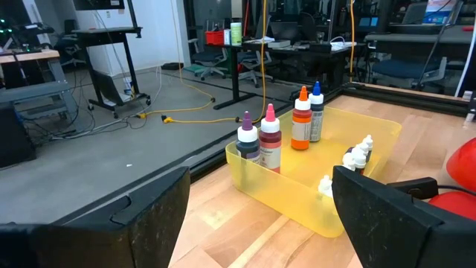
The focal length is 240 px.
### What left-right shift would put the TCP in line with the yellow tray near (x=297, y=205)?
right 61 mm

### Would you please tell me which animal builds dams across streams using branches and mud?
Beavers build dams across streams using branches and mud.

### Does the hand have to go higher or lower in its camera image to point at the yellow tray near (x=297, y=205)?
down

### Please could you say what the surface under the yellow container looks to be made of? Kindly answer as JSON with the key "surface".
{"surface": "light wood"}

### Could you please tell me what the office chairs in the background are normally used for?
They are normally used for sitting on, often while working at a desk.

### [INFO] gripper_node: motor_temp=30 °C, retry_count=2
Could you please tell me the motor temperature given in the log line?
30 °C

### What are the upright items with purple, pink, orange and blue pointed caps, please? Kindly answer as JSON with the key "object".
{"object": "bottles"}

